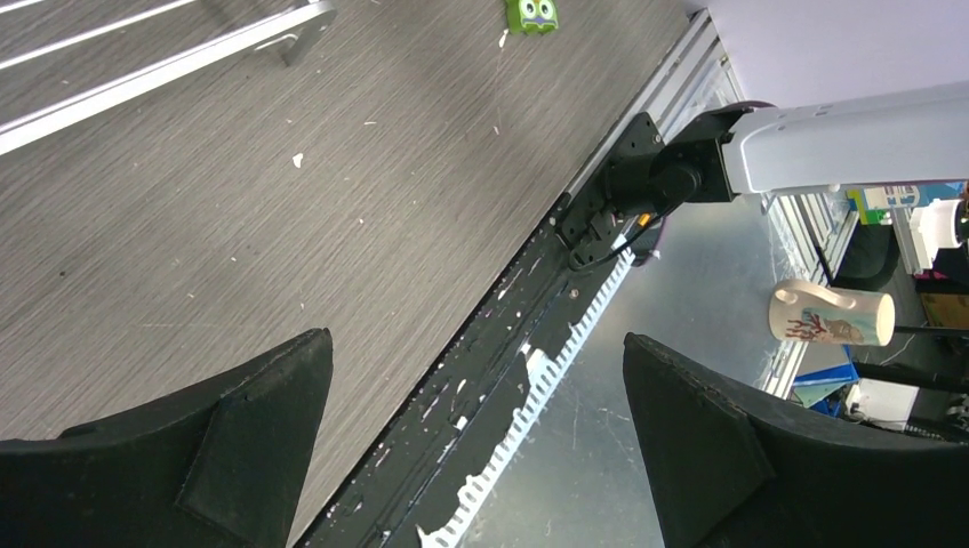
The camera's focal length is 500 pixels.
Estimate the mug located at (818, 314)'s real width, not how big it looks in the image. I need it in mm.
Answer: 84mm
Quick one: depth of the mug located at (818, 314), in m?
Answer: 0.716m
